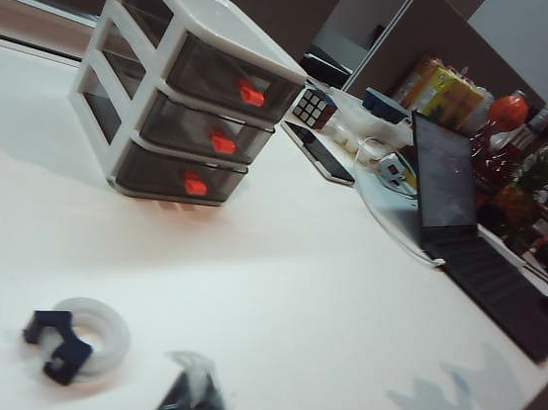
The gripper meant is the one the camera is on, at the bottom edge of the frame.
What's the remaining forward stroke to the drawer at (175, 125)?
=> 0.293 m
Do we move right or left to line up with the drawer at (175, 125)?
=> Left
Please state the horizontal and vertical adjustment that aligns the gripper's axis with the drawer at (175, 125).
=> 0.047 m left and 0.038 m down
